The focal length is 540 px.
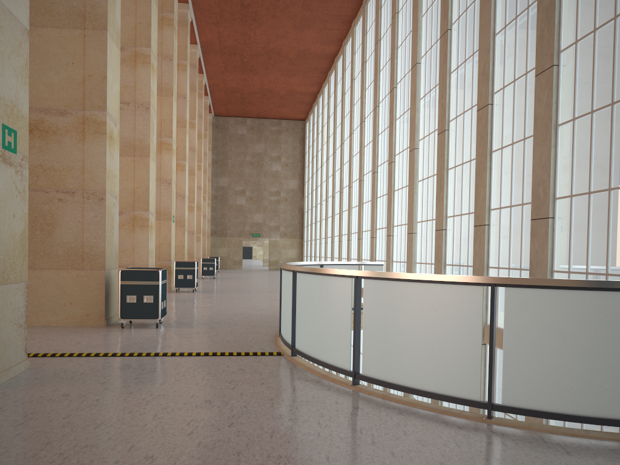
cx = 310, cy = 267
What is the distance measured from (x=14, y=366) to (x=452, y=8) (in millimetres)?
17631

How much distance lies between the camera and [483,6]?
1601cm

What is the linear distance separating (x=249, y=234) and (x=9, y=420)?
182ft

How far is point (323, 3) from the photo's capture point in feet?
108

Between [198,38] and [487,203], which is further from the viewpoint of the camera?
[198,38]

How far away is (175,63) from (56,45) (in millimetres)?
14846

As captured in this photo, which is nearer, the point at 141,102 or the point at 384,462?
the point at 384,462

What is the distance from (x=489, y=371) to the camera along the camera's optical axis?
6.55 m

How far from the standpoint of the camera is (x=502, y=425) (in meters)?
6.40

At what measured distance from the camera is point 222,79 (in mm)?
47488

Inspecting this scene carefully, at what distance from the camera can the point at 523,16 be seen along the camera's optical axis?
1399 centimetres

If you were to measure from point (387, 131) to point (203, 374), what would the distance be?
2079 centimetres

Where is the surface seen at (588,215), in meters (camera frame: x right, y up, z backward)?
(5.81, 1.09, -11.19)

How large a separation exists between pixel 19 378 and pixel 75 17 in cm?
995

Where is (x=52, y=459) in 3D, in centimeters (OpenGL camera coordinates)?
(-245, -183, -510)

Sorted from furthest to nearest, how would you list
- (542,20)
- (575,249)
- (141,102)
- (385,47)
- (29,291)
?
(385,47)
(141,102)
(29,291)
(542,20)
(575,249)

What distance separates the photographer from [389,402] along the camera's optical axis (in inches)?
288

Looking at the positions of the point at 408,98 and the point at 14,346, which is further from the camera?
the point at 408,98

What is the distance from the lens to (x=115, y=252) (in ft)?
49.7

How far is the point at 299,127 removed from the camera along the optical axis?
6163 centimetres

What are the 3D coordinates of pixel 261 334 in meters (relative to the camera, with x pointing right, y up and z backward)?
(-1.20, -1.64, -13.16)

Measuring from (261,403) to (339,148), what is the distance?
1374 inches

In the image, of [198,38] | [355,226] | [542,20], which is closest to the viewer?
[542,20]
